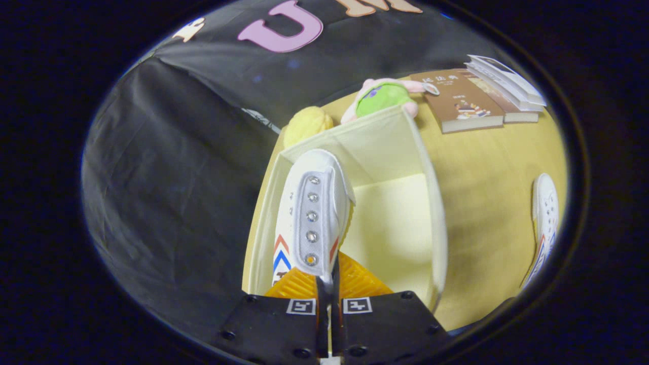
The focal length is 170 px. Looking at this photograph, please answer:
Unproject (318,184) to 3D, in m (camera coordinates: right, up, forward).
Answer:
(-0.007, 0.004, 0.119)

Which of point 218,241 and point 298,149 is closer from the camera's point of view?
point 298,149

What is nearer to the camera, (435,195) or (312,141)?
(435,195)

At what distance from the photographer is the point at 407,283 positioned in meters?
0.200

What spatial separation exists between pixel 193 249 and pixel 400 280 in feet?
2.088

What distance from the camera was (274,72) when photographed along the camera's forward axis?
530mm

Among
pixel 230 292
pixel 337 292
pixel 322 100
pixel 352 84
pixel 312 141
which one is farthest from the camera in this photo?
pixel 322 100

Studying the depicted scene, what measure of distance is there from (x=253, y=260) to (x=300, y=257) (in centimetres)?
12.6

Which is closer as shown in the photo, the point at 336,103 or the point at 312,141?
the point at 312,141

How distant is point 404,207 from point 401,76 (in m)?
0.686

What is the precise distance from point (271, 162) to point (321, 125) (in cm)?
37.6

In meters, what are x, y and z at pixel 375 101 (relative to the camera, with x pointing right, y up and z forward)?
(0.097, 0.205, 0.285)

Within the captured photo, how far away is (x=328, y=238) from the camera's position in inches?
4.10

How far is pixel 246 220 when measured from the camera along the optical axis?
0.613 metres

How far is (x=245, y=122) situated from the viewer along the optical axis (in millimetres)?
703

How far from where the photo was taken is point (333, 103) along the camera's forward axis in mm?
571

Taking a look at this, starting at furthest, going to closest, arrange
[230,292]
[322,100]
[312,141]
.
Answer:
[322,100], [230,292], [312,141]

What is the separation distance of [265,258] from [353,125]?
21.9cm

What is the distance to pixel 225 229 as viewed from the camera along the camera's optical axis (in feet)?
1.731

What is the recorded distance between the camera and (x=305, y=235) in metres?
0.102

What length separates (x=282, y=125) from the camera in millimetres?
841

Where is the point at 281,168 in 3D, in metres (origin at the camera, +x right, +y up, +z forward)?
(-0.073, 0.037, 0.250)

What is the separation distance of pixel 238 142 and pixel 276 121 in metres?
0.263
